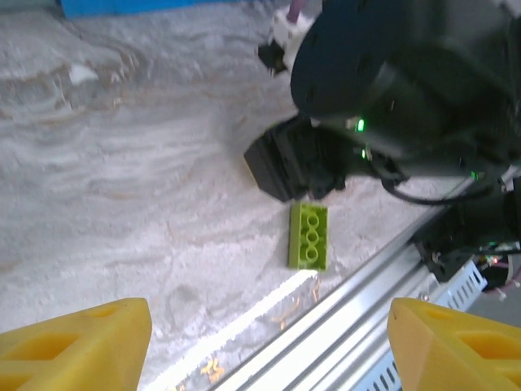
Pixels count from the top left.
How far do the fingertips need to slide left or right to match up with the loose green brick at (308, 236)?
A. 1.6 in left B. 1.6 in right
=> B. 1.6 in right
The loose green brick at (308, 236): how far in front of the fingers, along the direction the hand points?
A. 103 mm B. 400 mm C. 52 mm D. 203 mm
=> D. 203 mm
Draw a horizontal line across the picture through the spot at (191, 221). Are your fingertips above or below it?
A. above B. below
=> B. below
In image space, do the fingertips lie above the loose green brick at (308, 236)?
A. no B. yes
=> A. no
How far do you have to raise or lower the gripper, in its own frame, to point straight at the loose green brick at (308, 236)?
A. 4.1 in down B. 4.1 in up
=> A. 4.1 in down
